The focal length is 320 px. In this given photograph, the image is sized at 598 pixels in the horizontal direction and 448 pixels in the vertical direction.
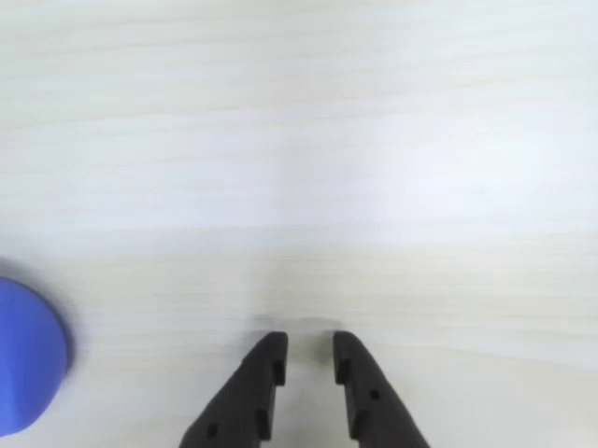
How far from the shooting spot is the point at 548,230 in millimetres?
124

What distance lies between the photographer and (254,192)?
0.441 feet

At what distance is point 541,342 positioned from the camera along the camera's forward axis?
0.13 meters

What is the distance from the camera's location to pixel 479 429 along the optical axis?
136 mm

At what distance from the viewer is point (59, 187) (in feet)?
0.47

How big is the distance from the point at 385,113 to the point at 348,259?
0.06 m

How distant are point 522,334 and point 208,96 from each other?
0.521 feet

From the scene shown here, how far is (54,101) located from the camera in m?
0.14

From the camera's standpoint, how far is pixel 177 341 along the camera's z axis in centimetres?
14.2

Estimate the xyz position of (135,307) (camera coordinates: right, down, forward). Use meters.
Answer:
(-0.060, 0.027, 0.143)

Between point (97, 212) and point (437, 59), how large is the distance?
0.498ft

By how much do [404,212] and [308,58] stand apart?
0.236 ft

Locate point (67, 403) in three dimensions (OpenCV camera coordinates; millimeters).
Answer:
(-95, 74, 151)

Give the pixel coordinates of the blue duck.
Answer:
(28, 355)

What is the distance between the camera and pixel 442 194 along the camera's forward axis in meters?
0.13
